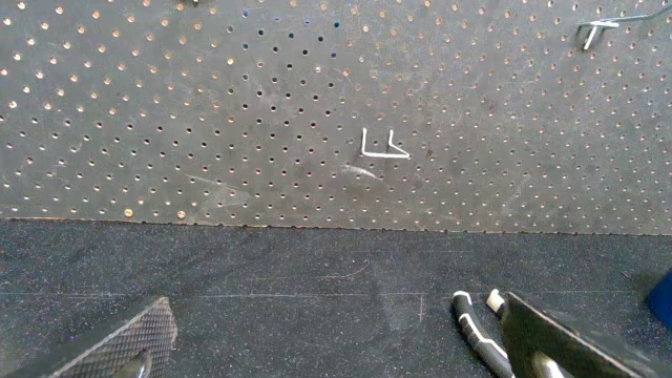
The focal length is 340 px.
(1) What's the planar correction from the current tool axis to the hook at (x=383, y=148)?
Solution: right: 3.9 centimeters, down: 4.5 centimeters
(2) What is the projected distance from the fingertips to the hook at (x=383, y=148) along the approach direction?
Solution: roughly 26.5 centimeters
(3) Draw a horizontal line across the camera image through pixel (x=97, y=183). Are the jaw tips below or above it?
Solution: below
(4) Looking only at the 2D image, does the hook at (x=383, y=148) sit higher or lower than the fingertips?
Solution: higher
